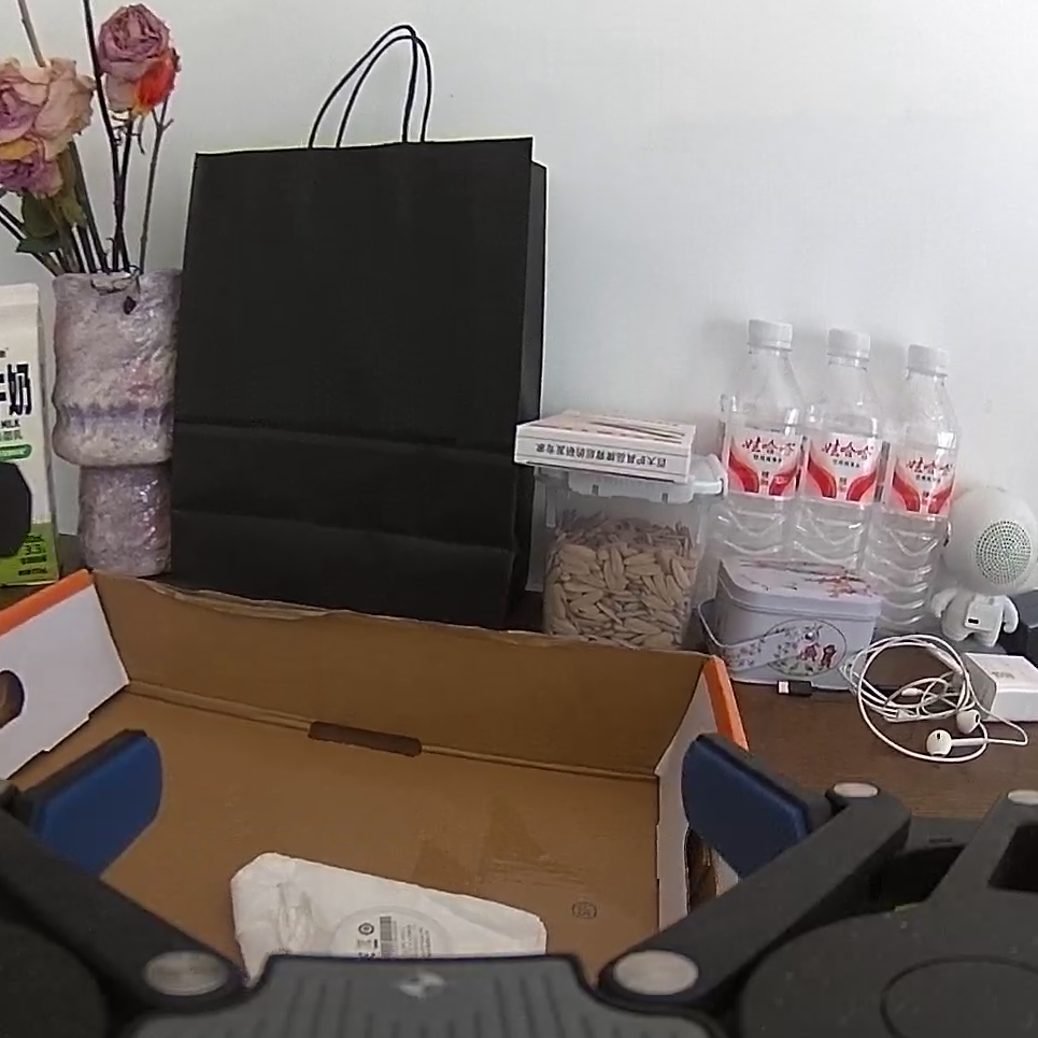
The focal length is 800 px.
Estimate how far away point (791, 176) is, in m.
0.50
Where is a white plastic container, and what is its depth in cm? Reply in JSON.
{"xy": [623, 562], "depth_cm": 49.5}
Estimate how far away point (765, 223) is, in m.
0.52
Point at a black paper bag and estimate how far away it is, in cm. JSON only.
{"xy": [359, 309], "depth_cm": 50.6}
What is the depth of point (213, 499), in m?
0.57
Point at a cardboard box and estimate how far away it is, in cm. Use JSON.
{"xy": [497, 766], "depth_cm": 38.0}
